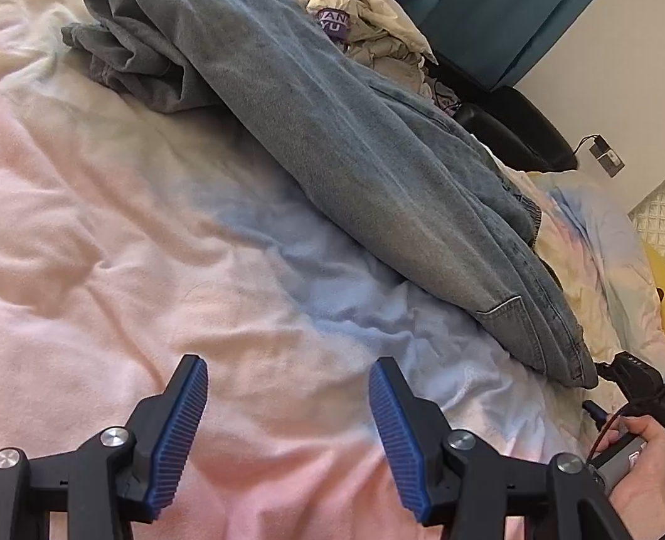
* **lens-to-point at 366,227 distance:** 28.1 cm.
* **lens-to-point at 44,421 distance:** 10.9 cm.
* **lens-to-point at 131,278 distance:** 17.6 cm.
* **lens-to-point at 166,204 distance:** 21.5 cm.
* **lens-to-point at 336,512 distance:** 16.0 cm.
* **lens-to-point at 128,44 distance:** 22.6 cm.
